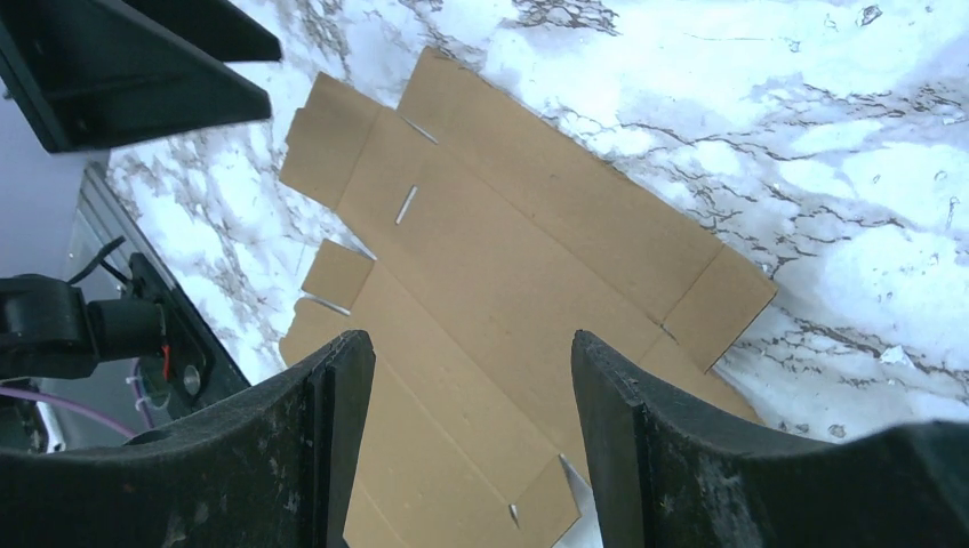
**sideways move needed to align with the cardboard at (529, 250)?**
29 millimetres right

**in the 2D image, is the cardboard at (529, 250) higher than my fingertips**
yes

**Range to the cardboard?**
280 millimetres

